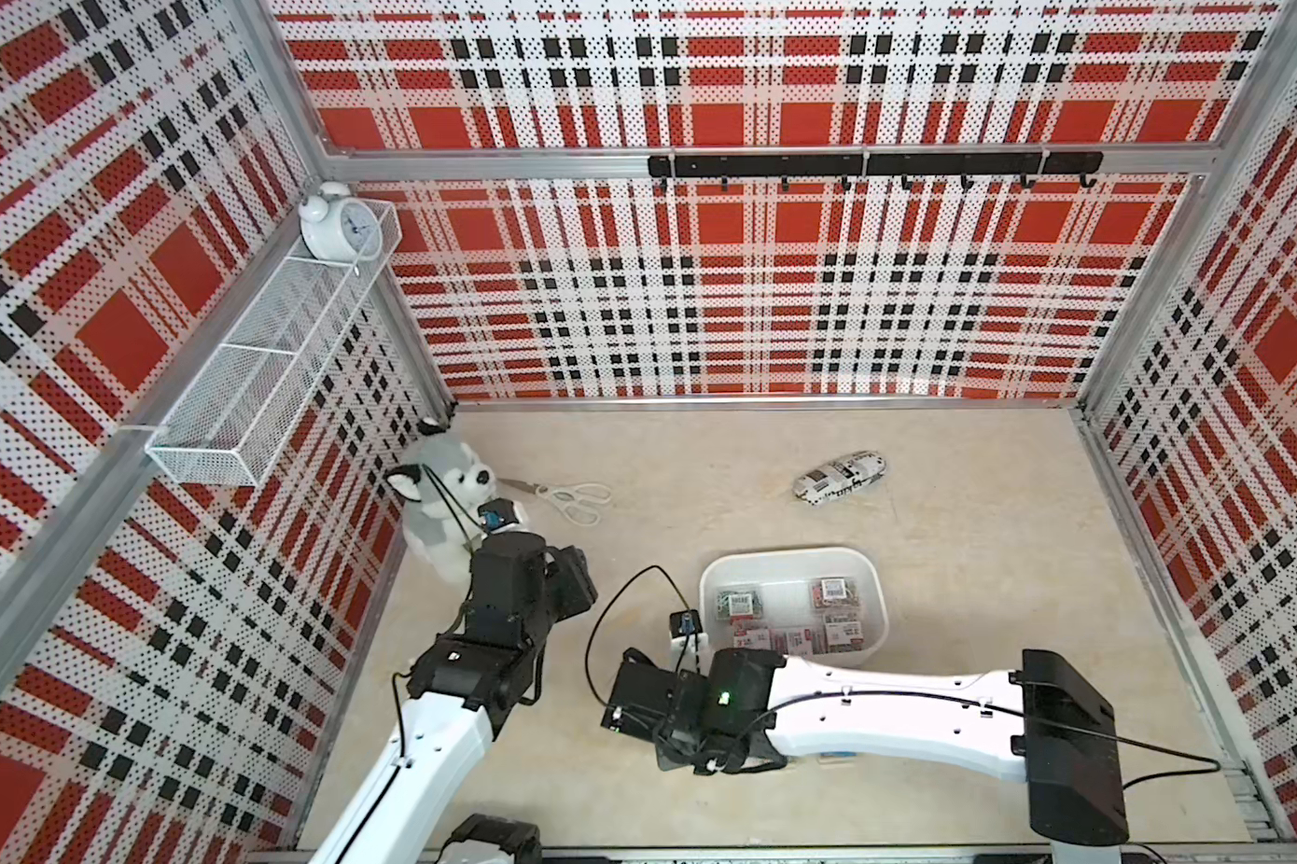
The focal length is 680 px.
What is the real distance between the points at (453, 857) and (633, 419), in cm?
76.0
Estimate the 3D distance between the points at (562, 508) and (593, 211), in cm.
45.2
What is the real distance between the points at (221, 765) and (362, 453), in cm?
45.2
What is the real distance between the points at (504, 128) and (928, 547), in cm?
83.9
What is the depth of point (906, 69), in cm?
84.8
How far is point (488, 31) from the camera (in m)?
0.809
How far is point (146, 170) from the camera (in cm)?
66.0
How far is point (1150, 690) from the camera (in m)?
0.912
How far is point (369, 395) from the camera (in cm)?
105.3
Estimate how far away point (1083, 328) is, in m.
1.163
